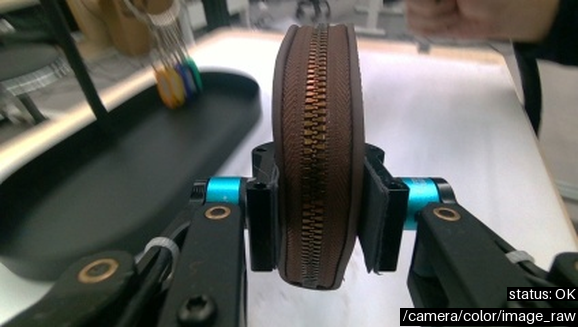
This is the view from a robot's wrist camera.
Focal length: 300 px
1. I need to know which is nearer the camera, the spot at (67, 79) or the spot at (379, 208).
the spot at (379, 208)
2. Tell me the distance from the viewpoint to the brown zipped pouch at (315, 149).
81 millimetres
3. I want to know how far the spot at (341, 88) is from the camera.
84 millimetres
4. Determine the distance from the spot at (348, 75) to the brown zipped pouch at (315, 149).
24 millimetres
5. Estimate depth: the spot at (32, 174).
262 millimetres
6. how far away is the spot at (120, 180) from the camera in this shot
278 millimetres
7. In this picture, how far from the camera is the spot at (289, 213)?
89 millimetres
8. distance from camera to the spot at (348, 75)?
86 millimetres
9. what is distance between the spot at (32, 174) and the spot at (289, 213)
287 millimetres
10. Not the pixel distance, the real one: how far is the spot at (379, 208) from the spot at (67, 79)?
2559 millimetres
